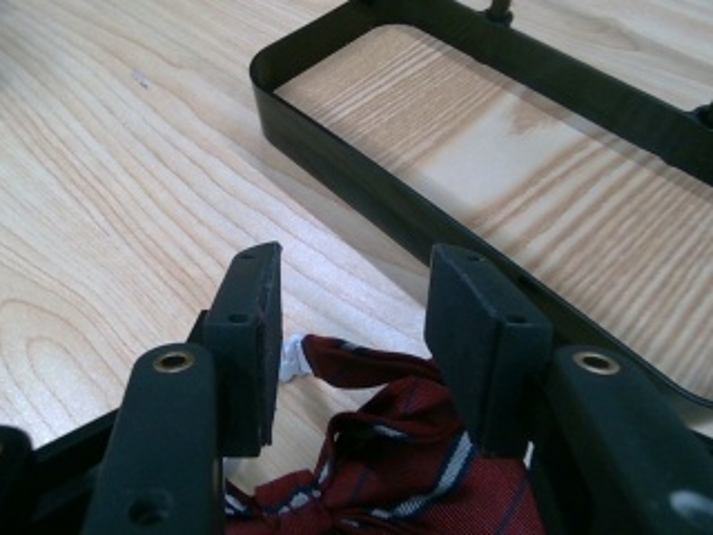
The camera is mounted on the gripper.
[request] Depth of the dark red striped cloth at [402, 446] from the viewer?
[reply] ~12.7cm.
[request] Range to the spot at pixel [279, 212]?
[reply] ~18.8cm.
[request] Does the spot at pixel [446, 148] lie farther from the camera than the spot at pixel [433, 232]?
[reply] Yes.
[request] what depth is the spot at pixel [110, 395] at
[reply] ~14.9cm.
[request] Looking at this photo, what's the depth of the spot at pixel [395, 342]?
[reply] ~16.2cm.
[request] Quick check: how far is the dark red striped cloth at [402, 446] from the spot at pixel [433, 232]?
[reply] ~6.8cm.
